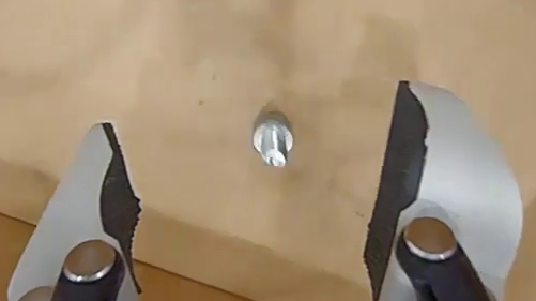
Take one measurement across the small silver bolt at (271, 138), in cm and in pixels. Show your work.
Physical size ≈ 1.6 cm
Opposite edges: (265, 164), (278, 112)
Size in pixels = √((278 - 265)² + (164 - 112)²) = 54 px
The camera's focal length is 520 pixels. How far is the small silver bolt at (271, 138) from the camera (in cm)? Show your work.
Distance from the camera = focal length × physical size / size in pixels = 520 × 1.6 / 54 = 15.4 cm
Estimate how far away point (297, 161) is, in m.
0.171
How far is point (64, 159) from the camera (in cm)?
17.8
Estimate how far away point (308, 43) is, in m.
0.153
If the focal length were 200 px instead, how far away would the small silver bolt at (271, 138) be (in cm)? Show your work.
Distance from the camera = focal length × physical size / size in pixels = 200 × 1.6 / 54 = 5.9 cm
